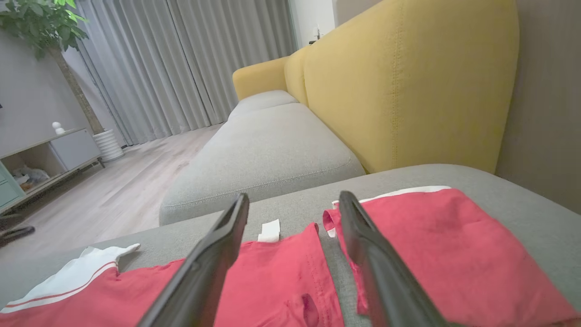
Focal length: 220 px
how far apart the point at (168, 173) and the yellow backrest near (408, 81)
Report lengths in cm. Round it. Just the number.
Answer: 188
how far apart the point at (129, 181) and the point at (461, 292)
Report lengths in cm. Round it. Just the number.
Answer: 229
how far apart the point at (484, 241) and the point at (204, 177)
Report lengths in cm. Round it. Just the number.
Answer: 58
